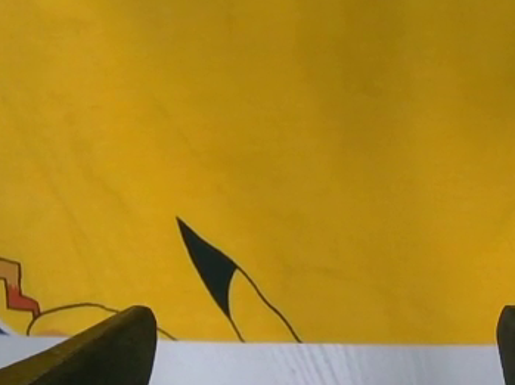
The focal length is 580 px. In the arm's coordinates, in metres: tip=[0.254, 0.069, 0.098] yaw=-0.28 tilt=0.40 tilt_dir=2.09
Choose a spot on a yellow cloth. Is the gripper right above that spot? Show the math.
Yellow cloth: pixel (436, 102)
Where the gripper would land: (392, 170)
Gap right in the picture ~ 0.013 m
Gap up in the picture ~ 0.029 m
Picture right, in the arm's axes = (cos(yaw), sin(yaw)) = (cos(-0.28), sin(-0.28)) = (0.961, -0.276)
Picture up, in the arm's axes = (-sin(yaw), cos(yaw)) = (0.276, 0.961)
Move = gap right * picture right + gap up * picture up = 0.013 * (0.961, -0.276) + 0.029 * (0.276, 0.961) = (0.020, 0.024) m
Target = tip + move = (0.254, 0.069) + (0.020, 0.024) = (0.274, 0.093) m
Distance to move = sqrt(0.020**2 + 0.024**2) = 0.031 m
Lined up (within 0.02 m)? 0.031 >= 0.02, so no
